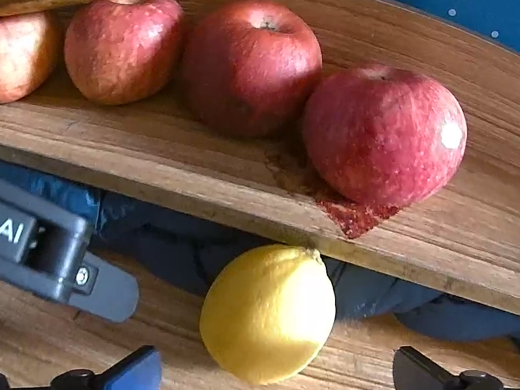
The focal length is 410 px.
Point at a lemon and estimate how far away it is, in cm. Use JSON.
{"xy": [268, 312], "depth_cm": 15.2}
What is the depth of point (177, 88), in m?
0.208
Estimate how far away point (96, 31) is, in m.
0.153
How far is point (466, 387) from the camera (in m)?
0.091
